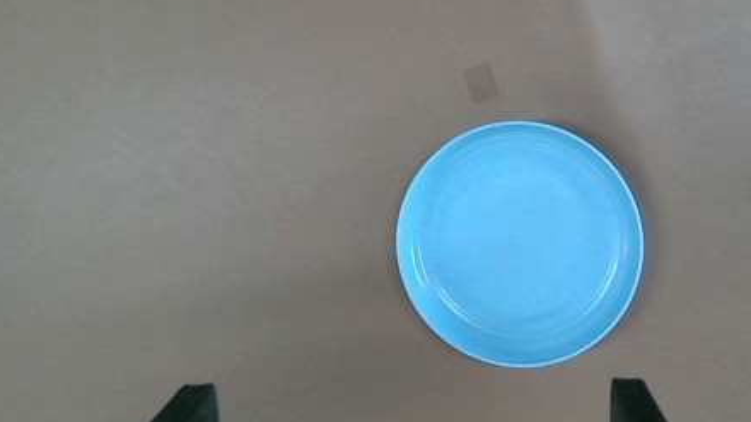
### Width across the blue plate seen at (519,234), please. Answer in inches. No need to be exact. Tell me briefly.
For the blue plate seen at (519,234), the width is 8 in.

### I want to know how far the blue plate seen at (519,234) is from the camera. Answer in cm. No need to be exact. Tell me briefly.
The range from the camera to the blue plate seen at (519,234) is 55 cm.

